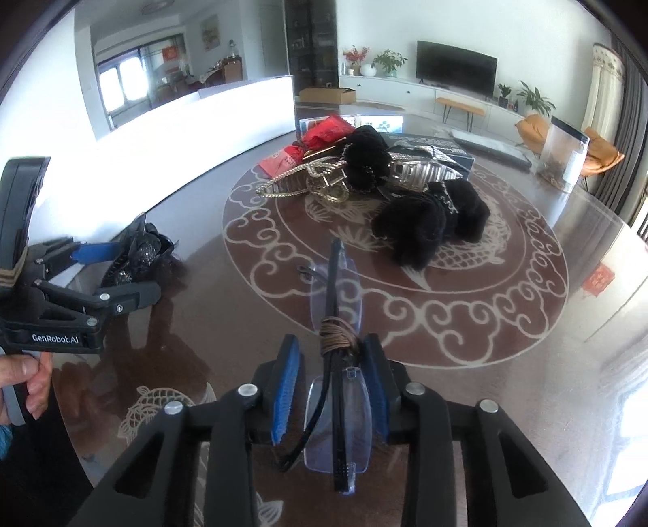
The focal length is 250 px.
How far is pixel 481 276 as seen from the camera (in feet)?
0.512

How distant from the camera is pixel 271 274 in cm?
16.4

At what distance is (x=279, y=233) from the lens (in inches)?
7.52

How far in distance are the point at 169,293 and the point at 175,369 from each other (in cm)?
6.2

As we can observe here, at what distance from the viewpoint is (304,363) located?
0.125 m

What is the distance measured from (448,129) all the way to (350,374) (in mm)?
458

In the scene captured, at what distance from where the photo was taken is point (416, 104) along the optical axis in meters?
2.086

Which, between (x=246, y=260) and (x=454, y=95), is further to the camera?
(x=454, y=95)

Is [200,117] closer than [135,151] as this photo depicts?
No

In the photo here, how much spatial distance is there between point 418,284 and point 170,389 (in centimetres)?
16.7

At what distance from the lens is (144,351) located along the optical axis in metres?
0.128

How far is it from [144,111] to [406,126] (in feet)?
17.337

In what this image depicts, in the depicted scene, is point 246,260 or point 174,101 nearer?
point 246,260

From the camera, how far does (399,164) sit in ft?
0.569

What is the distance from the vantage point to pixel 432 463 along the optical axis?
44mm

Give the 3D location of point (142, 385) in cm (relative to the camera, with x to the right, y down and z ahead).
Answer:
(-11.5, 6.6, 11.2)

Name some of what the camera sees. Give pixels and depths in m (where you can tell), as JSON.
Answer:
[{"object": "round cloud medallion", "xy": [445, 320], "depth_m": 0.136}, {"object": "black lid", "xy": [571, 130]}]

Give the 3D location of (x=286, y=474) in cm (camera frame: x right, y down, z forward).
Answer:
(-1.9, 9.0, 8.8)
